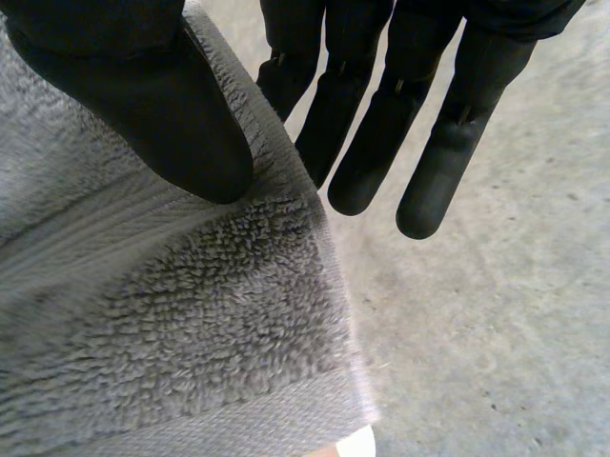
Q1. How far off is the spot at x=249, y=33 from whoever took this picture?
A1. ~671 millimeters

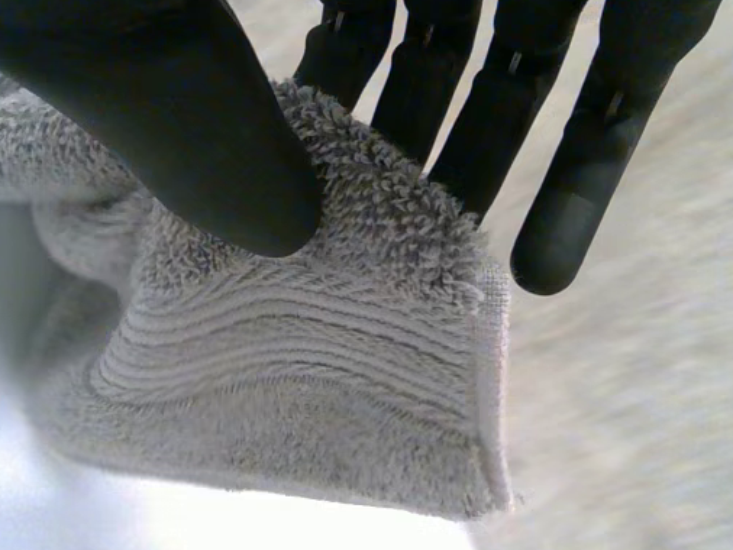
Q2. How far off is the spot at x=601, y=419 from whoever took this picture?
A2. ~530 millimeters

